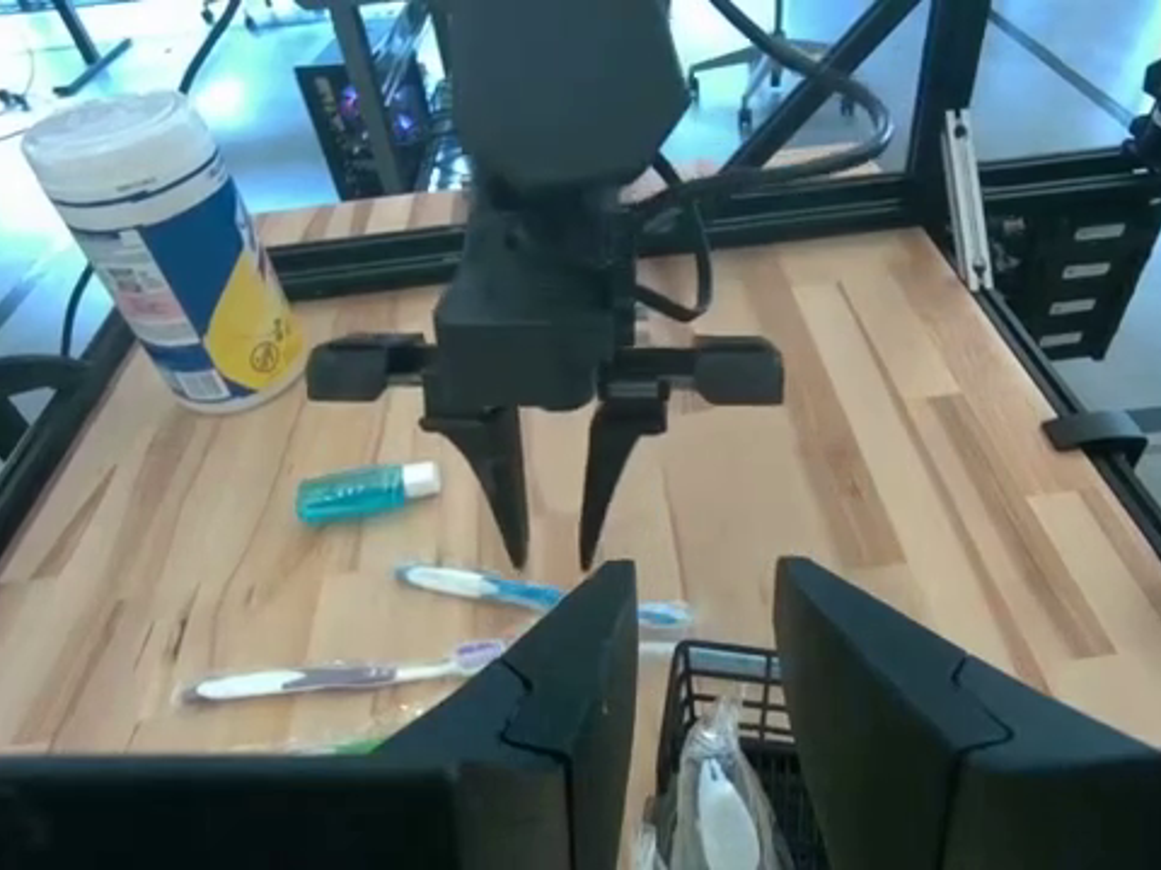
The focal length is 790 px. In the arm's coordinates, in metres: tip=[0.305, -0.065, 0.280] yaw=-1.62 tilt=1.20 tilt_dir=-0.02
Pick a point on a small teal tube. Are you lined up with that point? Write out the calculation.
Small teal tube: at (359, 494)
Going straight down, the gripper lands at: (723, 844)
Gap right in the image ≈ -0.217 m
Gap up in the image ≈ 0.291 m
Image right, in the arm's axes = (cos(yaw), sin(yaw)) = (cos(-1.62), sin(-1.62)) = (-0.049, -0.999)
Image up, in the arm's axes = (-sin(yaw), cos(yaw)) = (0.999, -0.049)
Move = gap right · image right + gap up · image up = -0.217 · (-0.049, -0.999) + 0.291 · (0.999, -0.049) = (0.301, 0.203) m
Target = tip + move = (0.305, -0.065) + (0.301, 0.203) = (0.606, 0.138) m
Length of the move = √(0.301² + 0.203²) = 0.363 m
Lined up (within 0.02 m)? 0.363 ≥ 0.02, so no
